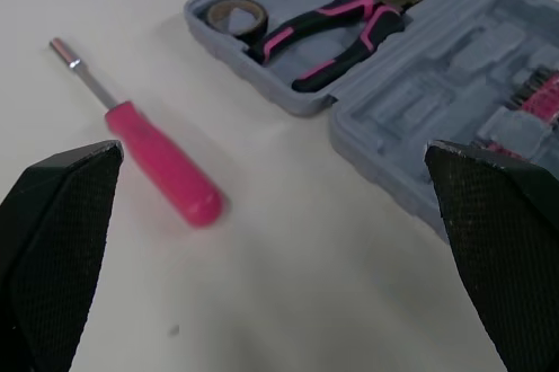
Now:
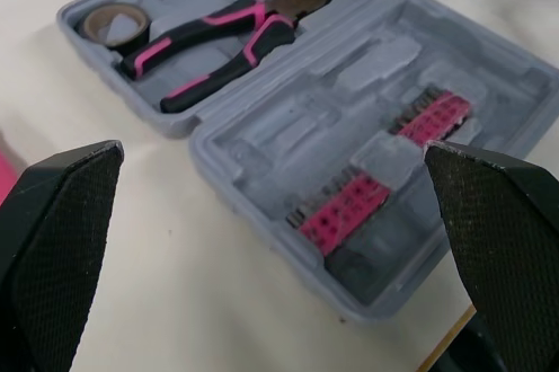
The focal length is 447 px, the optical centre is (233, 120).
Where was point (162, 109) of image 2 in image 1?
[296, 90]
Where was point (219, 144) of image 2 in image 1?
[356, 119]
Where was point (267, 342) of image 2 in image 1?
[425, 292]
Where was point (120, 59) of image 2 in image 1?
[246, 46]
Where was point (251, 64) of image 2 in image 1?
[370, 50]
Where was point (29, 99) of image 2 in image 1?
[166, 84]
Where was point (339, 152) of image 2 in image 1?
[464, 127]
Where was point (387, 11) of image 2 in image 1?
[488, 1]
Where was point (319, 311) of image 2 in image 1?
hidden
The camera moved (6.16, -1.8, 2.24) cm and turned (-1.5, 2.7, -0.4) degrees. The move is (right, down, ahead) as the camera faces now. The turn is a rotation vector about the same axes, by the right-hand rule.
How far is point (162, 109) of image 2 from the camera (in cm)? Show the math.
Match in image 1: (296, 90)
Lens distortion: small
Without the rotation = (296, 90) rotated by (1.5, -2.7, 0.4) degrees = (275, 79)
Parallax in x = 275 - 162 = 113 px
Pixels from centre = 275 - 233 = 42 px
Depth = (focal length * move right - pixels from centre * move ahead) / parallax = (447 * 6.16 - 42 * 2.24) / 113 = (2753.52 - 94.08) / 113 = 2659.44 / 113 = 23.5 cm
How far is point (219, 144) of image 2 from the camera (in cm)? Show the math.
Match in image 1: (356, 119)
Lens distortion: small
Without the rotation = (356, 119) rotated by (1.5, -2.7, 0.4) degrees = (334, 108)
Parallax in x = 334 - 219 = 115 px
Pixels from centre = 334 - 233 = 101 px
Depth = (focal length * move right - pixels from centre * move ahead) / parallax = (447 * 6.16 - 101 * 2.24) / 115 = (2753.52 - 226.24) / 115 = 2527.28 / 115 = 22.0 cm
